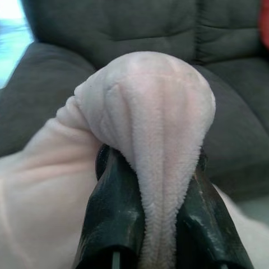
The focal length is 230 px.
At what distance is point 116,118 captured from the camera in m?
0.065

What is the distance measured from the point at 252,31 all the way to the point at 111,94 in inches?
44.62

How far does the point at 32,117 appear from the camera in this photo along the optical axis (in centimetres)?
48.5

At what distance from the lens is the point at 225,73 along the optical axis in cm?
90.2

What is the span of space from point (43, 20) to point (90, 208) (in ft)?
3.055

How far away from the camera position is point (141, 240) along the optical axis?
0.055 metres

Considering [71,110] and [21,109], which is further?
[21,109]

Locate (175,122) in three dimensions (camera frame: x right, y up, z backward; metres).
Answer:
(0.011, 0.004, -0.062)

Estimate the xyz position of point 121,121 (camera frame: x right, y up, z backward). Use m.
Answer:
(-0.004, 0.004, -0.064)

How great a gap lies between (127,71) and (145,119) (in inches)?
0.64

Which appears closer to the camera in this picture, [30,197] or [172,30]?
[30,197]

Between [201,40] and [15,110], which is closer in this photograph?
[15,110]

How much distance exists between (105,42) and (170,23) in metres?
0.272

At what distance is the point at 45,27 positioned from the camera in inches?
32.56

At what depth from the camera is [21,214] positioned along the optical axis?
115mm

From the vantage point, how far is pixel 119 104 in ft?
0.210

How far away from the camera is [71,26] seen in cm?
82.8
